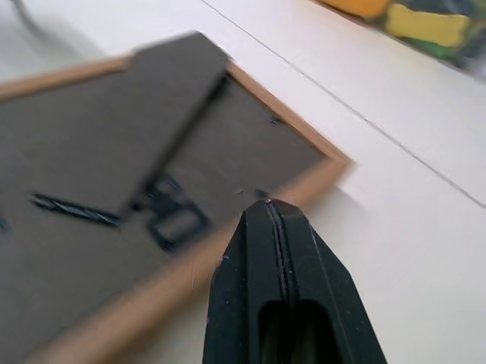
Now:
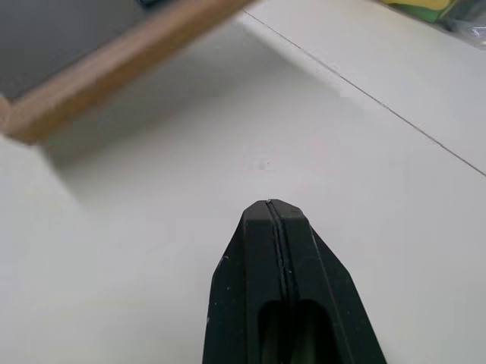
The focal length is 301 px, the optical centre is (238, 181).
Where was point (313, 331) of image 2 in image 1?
on the gripper
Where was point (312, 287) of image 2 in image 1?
on the gripper
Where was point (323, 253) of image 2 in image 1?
on the gripper
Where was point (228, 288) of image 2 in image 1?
on the gripper
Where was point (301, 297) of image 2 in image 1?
on the gripper
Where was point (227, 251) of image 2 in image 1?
on the gripper
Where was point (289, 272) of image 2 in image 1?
on the gripper
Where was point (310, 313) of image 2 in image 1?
on the gripper
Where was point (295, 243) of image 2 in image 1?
on the gripper
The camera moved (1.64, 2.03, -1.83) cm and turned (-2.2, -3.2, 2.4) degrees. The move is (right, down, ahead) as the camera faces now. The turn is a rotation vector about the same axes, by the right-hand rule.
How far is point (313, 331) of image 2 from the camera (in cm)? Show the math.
In image 1: it moves with the camera, so can't triangulate
Depth ≈ 6.0 cm
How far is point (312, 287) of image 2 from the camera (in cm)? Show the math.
In image 1: it moves with the camera, so can't triangulate
Depth ≈ 5.9 cm
